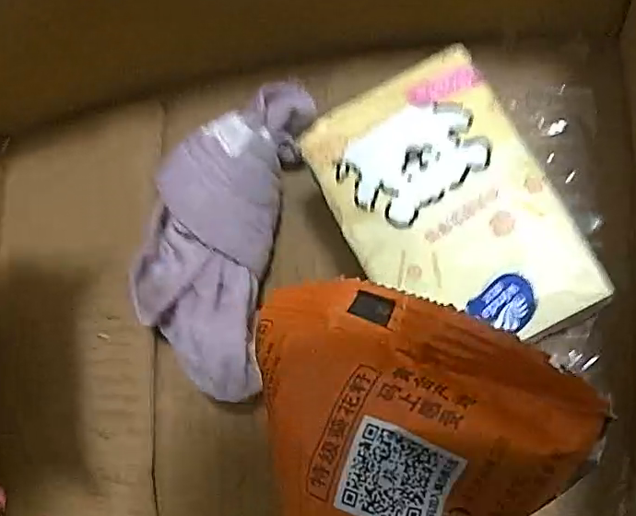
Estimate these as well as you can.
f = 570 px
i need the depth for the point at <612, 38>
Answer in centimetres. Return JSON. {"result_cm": 18.1}
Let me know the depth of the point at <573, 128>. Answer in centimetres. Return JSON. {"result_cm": 19.1}
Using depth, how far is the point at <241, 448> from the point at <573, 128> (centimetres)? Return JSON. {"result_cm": 17.5}
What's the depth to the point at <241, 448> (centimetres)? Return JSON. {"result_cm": 21.3}
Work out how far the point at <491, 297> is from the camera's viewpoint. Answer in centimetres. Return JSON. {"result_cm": 14.3}
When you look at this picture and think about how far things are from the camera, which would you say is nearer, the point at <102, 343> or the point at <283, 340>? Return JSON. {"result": "point at <283, 340>"}
